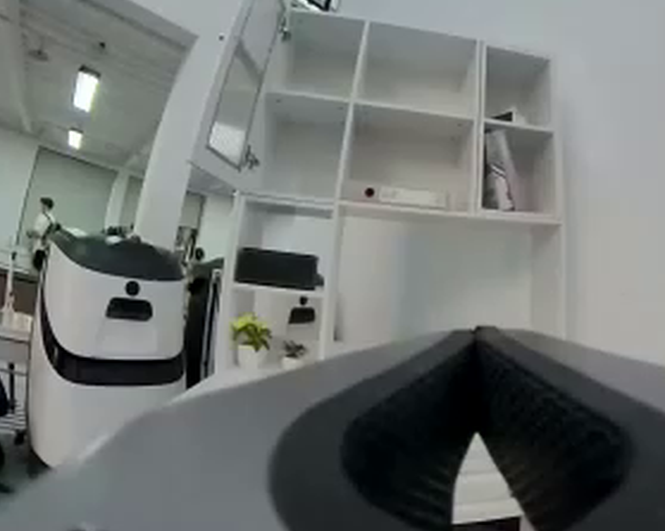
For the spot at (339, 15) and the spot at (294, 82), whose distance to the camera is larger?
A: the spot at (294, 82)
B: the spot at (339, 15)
A: the spot at (294, 82)
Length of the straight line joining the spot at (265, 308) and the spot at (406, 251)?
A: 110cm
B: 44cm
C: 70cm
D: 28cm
C: 70cm
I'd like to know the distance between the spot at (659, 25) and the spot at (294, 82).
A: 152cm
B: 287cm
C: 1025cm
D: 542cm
A: 152cm
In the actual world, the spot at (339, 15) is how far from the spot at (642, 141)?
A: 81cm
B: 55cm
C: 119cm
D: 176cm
C: 119cm
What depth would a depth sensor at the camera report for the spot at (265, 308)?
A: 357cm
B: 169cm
B: 169cm
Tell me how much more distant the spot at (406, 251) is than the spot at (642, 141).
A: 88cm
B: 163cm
A: 88cm
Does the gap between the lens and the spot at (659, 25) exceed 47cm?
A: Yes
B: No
A: Yes
